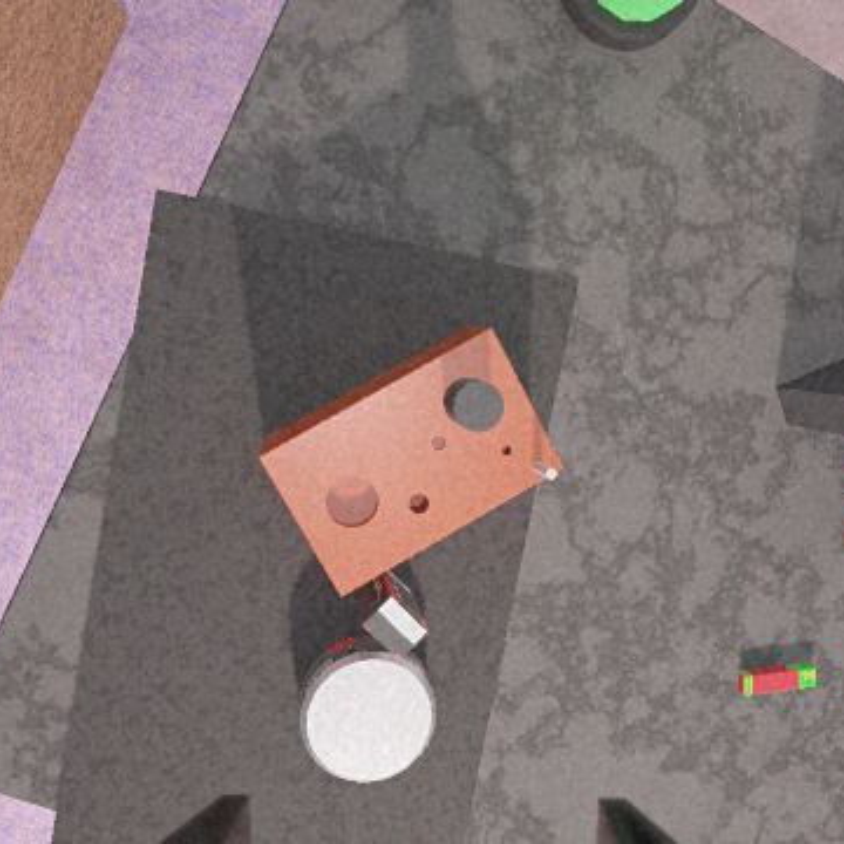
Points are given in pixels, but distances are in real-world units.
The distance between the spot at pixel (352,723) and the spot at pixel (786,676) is 12.2 inches.
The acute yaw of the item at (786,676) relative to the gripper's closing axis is 3°.
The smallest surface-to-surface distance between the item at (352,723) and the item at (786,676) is 8.8 inches.
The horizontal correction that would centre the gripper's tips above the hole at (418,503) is 2.6 inches.
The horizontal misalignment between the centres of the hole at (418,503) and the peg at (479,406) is 2.5 inches.
